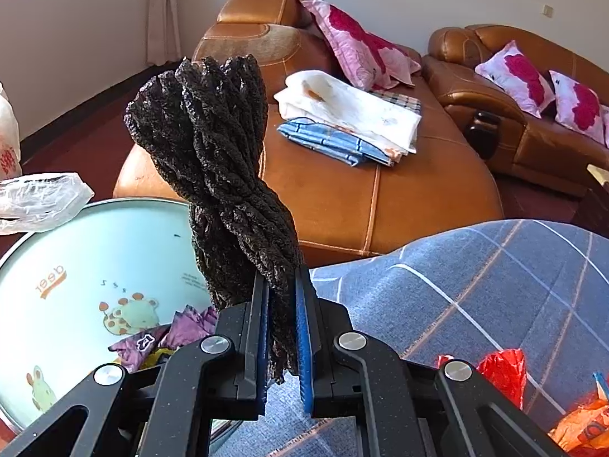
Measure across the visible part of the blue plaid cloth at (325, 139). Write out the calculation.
Actual size ~ 28.3 cm
Opposite edges: (284, 122), (388, 165)
Size in the image = sqrt((388 - 284)**2 + (165 - 122)**2) = 113 px
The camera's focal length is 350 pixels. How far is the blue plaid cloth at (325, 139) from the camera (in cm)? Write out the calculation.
Distance = focal length * actual size / size in the image = 350 * 28.3 / 113 = 87.7 cm
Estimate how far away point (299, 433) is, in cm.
12.9
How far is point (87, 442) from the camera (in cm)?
4.2
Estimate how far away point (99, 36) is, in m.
1.725
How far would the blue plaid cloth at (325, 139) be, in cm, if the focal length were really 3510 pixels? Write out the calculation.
Distance = focal length * actual size / size in the image = 3510 * 28.3 / 113 = 879.1 cm
